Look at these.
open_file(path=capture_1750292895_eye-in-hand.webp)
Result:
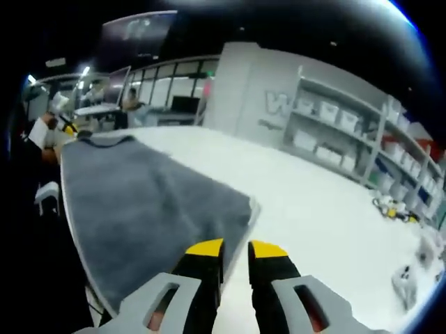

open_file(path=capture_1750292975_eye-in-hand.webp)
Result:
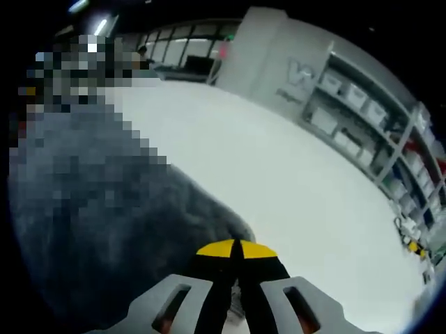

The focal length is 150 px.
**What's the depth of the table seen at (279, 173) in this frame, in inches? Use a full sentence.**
In camera coordinates, the table seen at (279, 173) has a depth of 9.6 inches.

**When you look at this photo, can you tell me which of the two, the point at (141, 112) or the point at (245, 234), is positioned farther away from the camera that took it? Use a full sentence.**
Comparing the point at (141, 112) with the point at (245, 234), the object at greater depth is the point at (141, 112).

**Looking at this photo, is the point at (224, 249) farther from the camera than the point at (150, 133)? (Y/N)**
N.

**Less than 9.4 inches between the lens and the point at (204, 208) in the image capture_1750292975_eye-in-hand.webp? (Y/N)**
Y.

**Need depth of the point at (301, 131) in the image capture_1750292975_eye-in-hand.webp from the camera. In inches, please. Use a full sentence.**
The point at (301, 131) in the image capture_1750292975_eye-in-hand.webp appears at a camera distance of 26.0 inches.

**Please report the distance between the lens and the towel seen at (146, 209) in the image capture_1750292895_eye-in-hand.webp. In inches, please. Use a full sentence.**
The camera sees the towel seen at (146, 209) in the image capture_1750292895_eye-in-hand.webp at a depth of 8.2 inches.

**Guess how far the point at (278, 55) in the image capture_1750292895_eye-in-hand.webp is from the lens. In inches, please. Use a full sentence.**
The depth of the point at (278, 55) in the image capture_1750292895_eye-in-hand.webp is 86.6 inches.

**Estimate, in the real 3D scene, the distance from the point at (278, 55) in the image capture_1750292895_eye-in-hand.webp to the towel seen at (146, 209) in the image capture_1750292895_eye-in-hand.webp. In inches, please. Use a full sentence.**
The direct distance between the point at (278, 55) in the image capture_1750292895_eye-in-hand.webp and the towel seen at (146, 209) in the image capture_1750292895_eye-in-hand.webp works out to 132.3 inches.

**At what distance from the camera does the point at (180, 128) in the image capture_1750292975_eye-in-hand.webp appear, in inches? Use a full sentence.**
The photo places the point at (180, 128) in the image capture_1750292975_eye-in-hand.webp at a depth of 10.0 inches.

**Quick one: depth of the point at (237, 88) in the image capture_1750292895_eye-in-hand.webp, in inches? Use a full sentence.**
In camera coordinates, the point at (237, 88) in the image capture_1750292895_eye-in-hand.webp has a depth of 100.6 inches.

